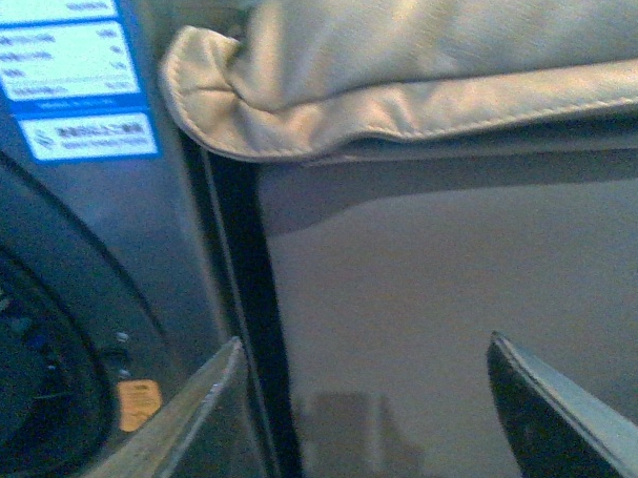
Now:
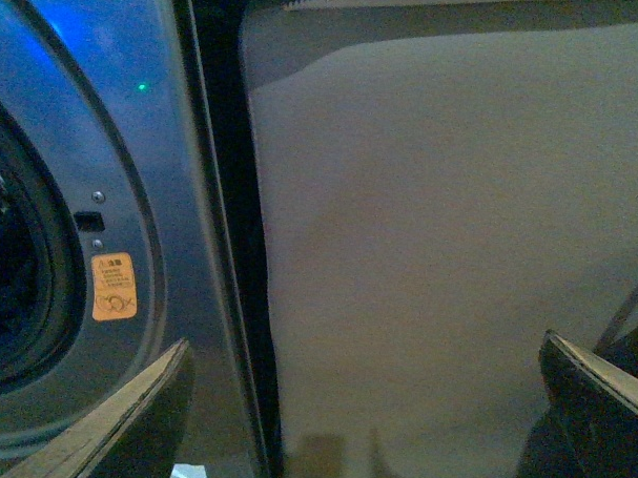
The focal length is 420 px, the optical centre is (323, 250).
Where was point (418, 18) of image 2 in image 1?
[442, 173]
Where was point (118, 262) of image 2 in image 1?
[144, 386]
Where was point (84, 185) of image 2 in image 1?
[107, 327]
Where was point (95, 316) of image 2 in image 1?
[123, 428]
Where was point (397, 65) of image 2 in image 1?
[420, 214]
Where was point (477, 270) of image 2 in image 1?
hidden
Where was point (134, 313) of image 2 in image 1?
hidden
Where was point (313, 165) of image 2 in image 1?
[335, 299]
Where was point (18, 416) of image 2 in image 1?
out of view
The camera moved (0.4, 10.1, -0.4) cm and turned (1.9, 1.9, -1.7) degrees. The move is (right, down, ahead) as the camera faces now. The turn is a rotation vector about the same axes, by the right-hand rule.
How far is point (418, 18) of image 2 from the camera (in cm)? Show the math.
Same point in image 1: (442, 173)
Lens distortion: small
With the camera's turn undone = (442, 173) rotated by (-1.9, -1.9, 1.7) degrees = (428, 191)
Parallax in y = 191 − 18 = 173 px
Pixels from centre = 191 − 250 = -59 px
Depth = (focal length × move down − pixels from centre × move ahead) ÷ parallax = (420 × 10.1 − (-59) × (-0.4)) ÷ 173 = (4242 − 23.6) ÷ 173 = 4218.4 ÷ 173 = 24.4 cm
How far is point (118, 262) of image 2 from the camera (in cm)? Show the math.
Same point in image 1: (144, 386)
Lens distortion: small
With the camera's turn undone = (144, 386) rotated by (-1.9, -1.9, 1.7) degrees = (121, 398)
Parallax in y = 398 − 262 = 136 px
Pixels from centre = 398 − 250 = 148 px
Depth = (focal length × move down − pixels from centre × move ahead) ÷ parallax = (420 × 10.1 − 148 × (-0.4)) ÷ 136 = (4242 − (-59.2)) ÷ 136 = 4301.2 ÷ 136 = 31.6 cm
